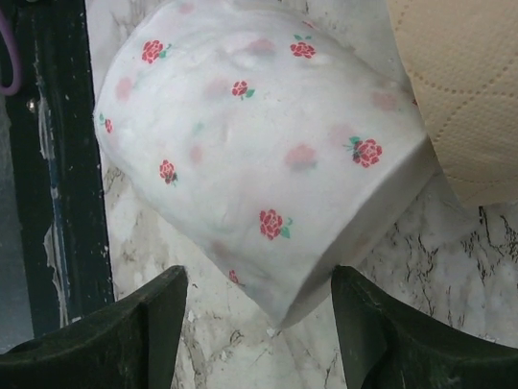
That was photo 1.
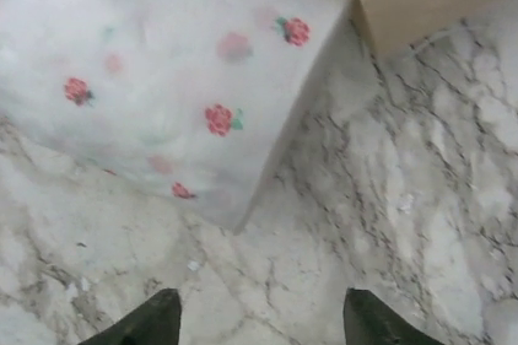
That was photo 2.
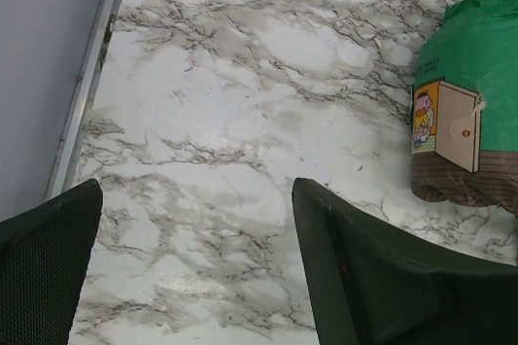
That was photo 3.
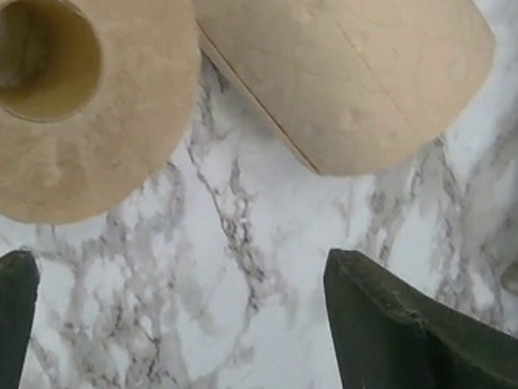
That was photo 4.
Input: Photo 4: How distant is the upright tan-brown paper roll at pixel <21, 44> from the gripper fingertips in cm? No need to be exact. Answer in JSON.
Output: {"value_cm": 19}
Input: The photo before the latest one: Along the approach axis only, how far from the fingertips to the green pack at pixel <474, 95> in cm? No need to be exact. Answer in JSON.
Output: {"value_cm": 11}
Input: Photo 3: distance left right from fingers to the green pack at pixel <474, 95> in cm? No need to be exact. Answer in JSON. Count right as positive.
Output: {"right_cm": 19}
